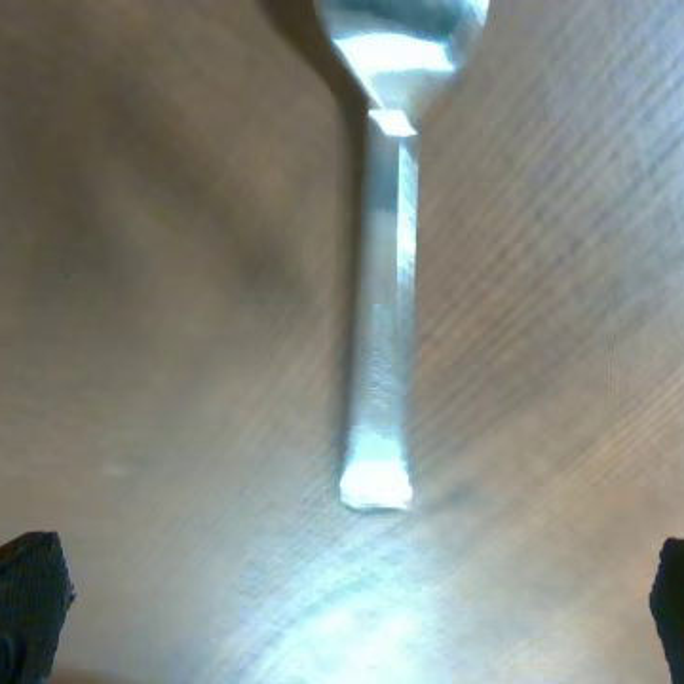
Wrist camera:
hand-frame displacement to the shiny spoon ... Right by 1 centimetre, up by 7 centimetres, forward by 6 centimetres.
